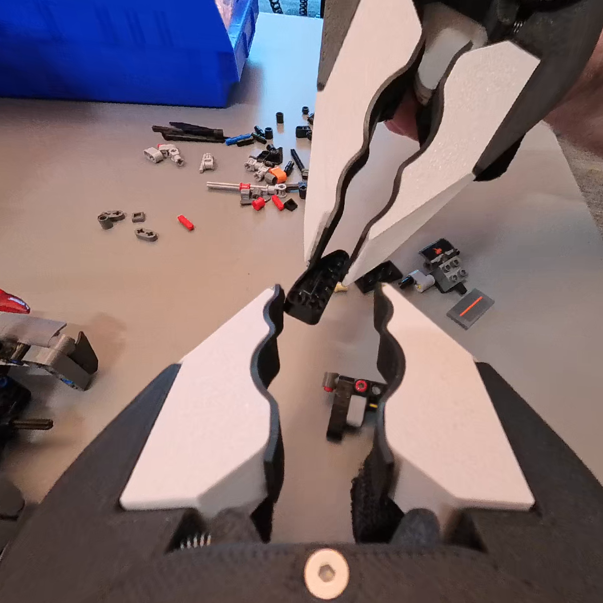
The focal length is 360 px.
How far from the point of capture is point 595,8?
11.7cm

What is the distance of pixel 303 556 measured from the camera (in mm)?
49

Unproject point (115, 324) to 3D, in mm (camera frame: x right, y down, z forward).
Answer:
(-108, 15, 219)

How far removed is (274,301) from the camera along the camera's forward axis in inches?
4.78

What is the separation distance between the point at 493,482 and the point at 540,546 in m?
0.011

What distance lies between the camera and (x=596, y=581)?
4.6 cm

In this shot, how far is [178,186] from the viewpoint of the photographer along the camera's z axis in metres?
0.304

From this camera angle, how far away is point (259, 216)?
11.09 inches

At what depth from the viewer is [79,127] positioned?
1.174ft

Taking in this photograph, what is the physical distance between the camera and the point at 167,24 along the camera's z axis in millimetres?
327

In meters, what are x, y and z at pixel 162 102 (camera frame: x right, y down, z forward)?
(-0.136, -0.195, 0.384)

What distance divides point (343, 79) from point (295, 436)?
0.154 meters

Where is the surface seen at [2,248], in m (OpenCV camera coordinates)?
(-0.198, -0.033, 0.259)

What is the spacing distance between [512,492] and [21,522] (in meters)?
0.187

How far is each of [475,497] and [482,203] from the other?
0.289 m

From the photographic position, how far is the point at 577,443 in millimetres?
169
